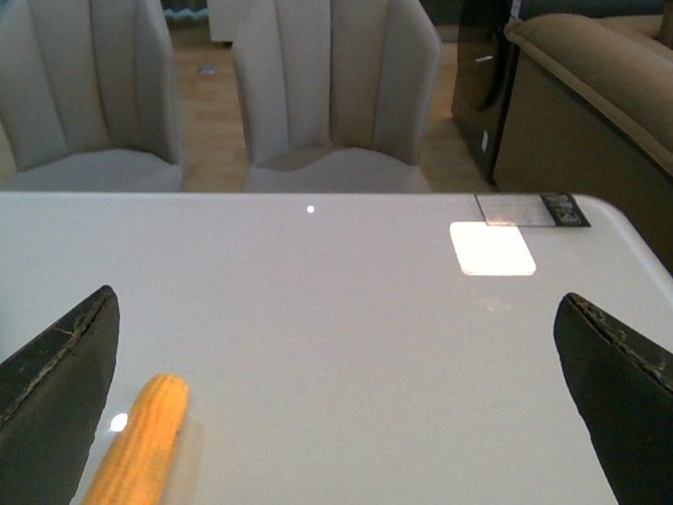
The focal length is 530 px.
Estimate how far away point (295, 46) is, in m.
1.195
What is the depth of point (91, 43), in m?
1.219
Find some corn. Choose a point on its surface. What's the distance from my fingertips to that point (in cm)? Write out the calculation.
Where the fingertips would meet: at (334, 310), depth ≈ 10.0 cm
Corn: at (142, 444), depth ≈ 39.3 cm
Forward = object depth − fingertip depth = 39.3 − 10.0 = 29.3 cm
Right of the fingertips ≈ -12.0 cm
Down from the fingertips ≈ 16.6 cm
Total distance = √(forward² + right² + down²) = √(29.3² + (-12.0)² + 16.6²) = 35.7 cm
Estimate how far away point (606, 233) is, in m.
0.699
